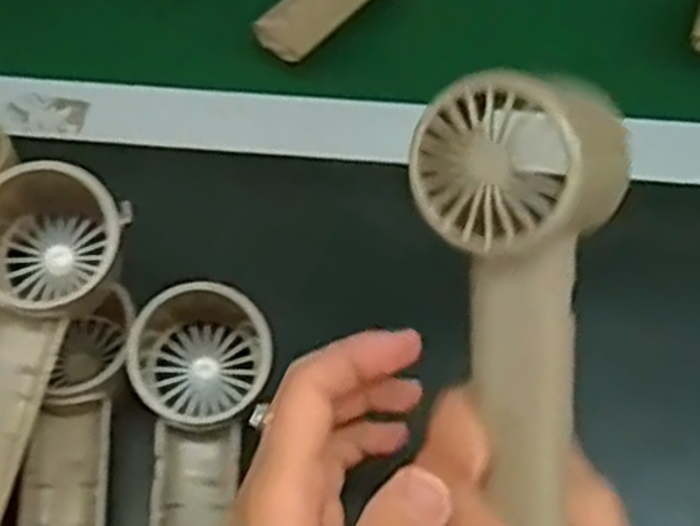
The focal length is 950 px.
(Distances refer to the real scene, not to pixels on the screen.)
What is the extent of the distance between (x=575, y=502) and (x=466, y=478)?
0.041 meters

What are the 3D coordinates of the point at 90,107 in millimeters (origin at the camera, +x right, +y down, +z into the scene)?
(-145, -87, 512)

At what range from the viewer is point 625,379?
48.0 centimetres

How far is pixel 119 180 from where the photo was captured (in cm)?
50.7

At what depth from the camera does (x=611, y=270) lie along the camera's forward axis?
0.501 meters

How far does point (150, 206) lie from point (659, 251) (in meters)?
0.268

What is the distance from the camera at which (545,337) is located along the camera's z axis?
1.041 feet

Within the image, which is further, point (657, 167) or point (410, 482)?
point (657, 167)

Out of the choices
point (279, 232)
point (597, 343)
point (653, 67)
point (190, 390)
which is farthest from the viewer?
point (653, 67)

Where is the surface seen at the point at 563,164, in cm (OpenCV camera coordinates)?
(6.2, -2.9, 28.7)

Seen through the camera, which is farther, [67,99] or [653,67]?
[653,67]

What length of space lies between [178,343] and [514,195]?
0.676 feet

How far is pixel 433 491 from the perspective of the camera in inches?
11.13

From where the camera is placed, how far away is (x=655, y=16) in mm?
724

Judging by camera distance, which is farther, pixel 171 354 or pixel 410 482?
pixel 171 354

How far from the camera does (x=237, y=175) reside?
1.745ft

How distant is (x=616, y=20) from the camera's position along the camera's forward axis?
2.388 feet

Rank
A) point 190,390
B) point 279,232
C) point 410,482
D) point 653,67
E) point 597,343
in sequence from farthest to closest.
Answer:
1. point 653,67
2. point 279,232
3. point 597,343
4. point 190,390
5. point 410,482

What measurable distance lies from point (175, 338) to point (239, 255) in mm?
113

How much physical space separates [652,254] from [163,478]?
0.271 m

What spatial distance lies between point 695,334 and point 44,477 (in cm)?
31.7

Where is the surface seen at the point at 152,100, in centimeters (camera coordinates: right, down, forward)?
(-11.1, -9.2, 52.2)

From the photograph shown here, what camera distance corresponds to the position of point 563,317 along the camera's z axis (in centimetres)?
31.9
